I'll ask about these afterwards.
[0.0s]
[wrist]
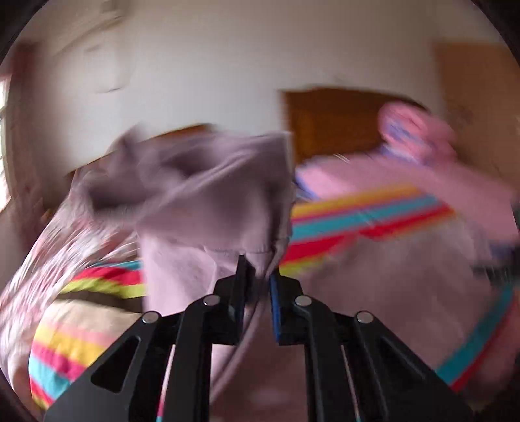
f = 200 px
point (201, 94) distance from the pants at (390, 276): 1596mm
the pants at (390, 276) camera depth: 273mm
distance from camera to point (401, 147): 1262mm
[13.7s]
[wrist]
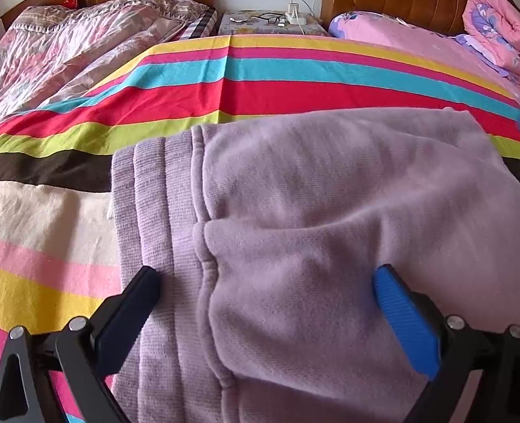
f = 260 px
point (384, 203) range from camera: 117mm
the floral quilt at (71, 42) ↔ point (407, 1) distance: 1710mm
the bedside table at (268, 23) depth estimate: 951mm
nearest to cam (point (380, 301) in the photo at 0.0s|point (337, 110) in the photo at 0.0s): point (380, 301) in the photo at 0.0s
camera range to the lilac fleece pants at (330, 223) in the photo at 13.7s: 106mm
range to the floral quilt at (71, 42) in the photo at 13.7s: 724mm
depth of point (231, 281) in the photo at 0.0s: 90mm
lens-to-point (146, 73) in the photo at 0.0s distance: 1135mm
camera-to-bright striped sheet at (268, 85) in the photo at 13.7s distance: 258mm
